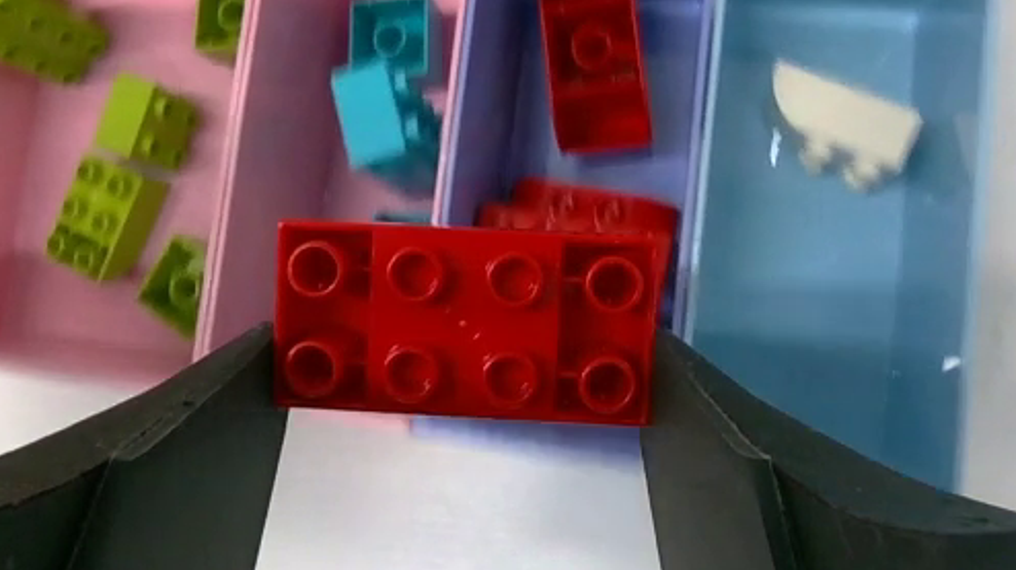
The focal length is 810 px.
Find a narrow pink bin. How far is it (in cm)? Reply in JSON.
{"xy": [299, 21], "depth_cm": 29.3}
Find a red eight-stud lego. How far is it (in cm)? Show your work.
Location: (465, 319)
Edges: (276, 317), (655, 329)
Size in pixels = sqrt((655 - 276)^2 + (329 - 317)^2) = 379 px
True size ≈ 6.3 cm
Depth = focal length * true size / size in pixels = 810 * 6.3 / 379 = 13.5 cm
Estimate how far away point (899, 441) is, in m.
0.252
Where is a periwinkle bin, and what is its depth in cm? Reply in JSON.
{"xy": [517, 145], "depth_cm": 30.9}
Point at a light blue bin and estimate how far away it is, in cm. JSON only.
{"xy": [846, 289], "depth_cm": 28.0}
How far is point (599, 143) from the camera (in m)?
0.276
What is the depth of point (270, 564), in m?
0.316
